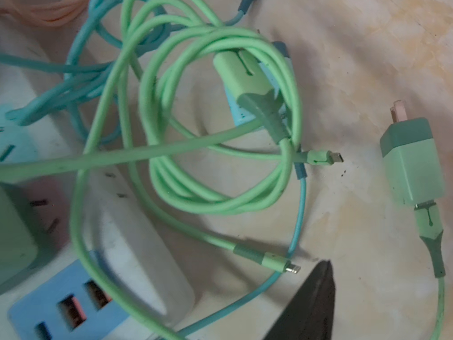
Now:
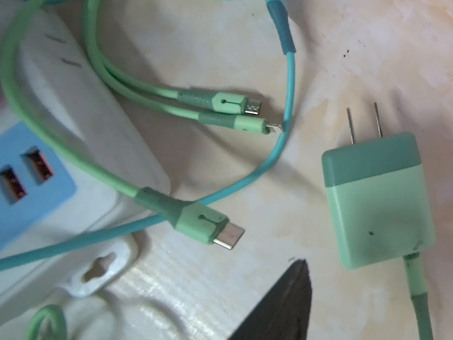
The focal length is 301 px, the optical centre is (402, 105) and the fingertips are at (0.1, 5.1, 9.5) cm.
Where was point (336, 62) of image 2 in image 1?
[335, 180]
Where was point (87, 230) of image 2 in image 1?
out of view
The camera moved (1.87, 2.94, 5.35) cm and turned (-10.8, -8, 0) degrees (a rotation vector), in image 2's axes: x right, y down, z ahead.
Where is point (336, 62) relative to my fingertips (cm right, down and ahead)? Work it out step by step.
Same point in image 1: (335, 180)
Lens distortion: small, but non-square pixels can throw off triangulation
Estimated depth ≈ 15.8 cm
Right of the camera ≈ -3.5 cm
Down from the camera ≈ -2.1 cm
Offset = (right, down, depth) - fingertips = (-3.5, -2.1, 15.8) - (0.1, 5.1, 9.5) = (-3.6, -7.2, 6.3) cm
Would closing now pinch that exact spot? no
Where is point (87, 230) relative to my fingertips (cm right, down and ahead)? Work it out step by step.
Same point in image 1: out of view, so can't triangulate
Estimated depth ≈ 11.0 cm
Right of the camera ≈ -11.5 cm
Down from the camera ≈ 4.3 cm
Offset = (right, down, depth) - fingertips = (-11.5, 4.3, 11.0) - (0.1, 5.1, 9.5) = (-11.6, -0.8, 1.5) cm
Would closing now pinch that exact spot? no
